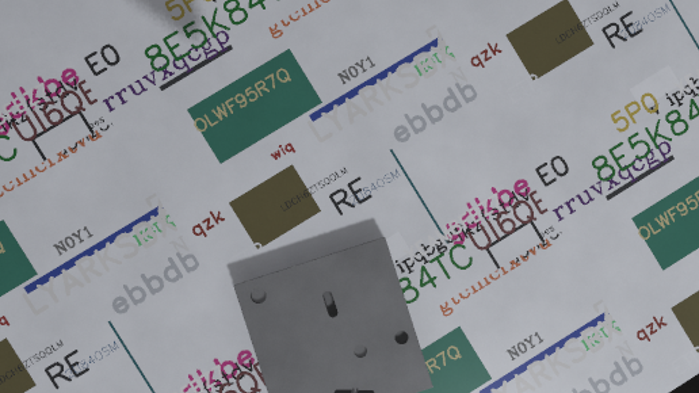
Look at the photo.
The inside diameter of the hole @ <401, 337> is 1 centimetre.
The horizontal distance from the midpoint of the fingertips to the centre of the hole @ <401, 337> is 4 centimetres.
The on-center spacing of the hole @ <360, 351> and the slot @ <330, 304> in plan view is 4 centimetres.
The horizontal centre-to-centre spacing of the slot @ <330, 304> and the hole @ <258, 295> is 6 centimetres.
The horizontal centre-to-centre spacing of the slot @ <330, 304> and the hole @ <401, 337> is 6 centimetres.
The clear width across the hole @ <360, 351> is 1 centimetre.
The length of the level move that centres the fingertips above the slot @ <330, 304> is 2 centimetres.
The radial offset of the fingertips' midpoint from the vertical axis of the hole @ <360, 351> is 3 centimetres.
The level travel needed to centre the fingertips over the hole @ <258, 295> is 8 centimetres.
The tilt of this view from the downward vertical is 5 deg.
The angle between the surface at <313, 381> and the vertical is 90 deg.
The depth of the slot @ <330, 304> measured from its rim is 1 centimetre.
